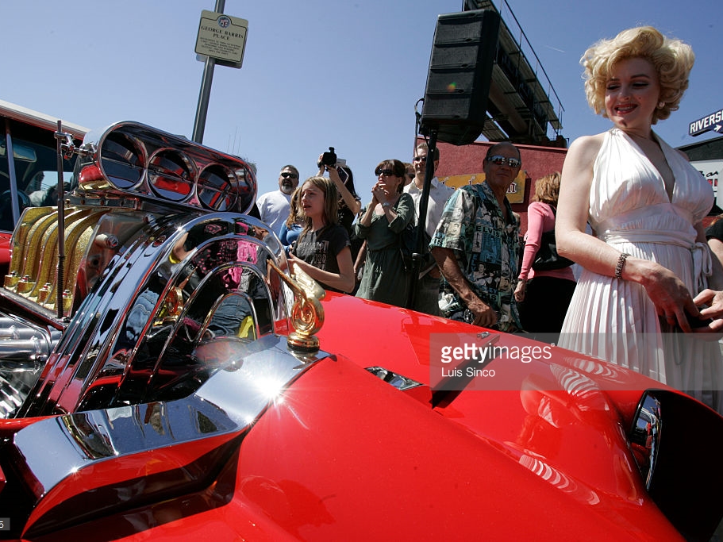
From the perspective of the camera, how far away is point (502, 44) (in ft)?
55.8

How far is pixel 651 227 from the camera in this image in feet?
5.40

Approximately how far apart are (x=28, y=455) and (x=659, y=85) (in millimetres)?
2109

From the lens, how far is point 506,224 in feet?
8.78

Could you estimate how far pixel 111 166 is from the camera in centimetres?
109

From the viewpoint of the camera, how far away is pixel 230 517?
733mm

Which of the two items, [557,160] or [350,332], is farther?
[557,160]

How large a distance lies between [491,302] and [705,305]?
0.98 meters

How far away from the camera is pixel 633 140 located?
1.74 m

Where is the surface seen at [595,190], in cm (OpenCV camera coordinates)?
(84, -29, 173)

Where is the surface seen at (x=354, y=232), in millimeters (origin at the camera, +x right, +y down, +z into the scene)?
(-58, -296, 3709)

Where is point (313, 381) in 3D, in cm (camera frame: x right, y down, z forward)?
(-9, 21, 92)

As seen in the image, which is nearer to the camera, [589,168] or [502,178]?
[589,168]

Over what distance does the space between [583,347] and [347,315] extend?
86 centimetres

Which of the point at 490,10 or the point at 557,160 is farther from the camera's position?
the point at 557,160

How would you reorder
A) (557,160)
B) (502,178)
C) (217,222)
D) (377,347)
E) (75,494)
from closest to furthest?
(75,494) < (217,222) < (377,347) < (502,178) < (557,160)

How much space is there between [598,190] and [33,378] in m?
1.84

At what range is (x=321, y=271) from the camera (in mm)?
2942

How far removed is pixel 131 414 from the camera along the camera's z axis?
78 centimetres

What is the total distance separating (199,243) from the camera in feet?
3.21

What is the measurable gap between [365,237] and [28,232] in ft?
7.00

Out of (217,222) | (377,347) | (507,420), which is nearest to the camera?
(217,222)

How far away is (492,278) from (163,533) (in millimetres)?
2054
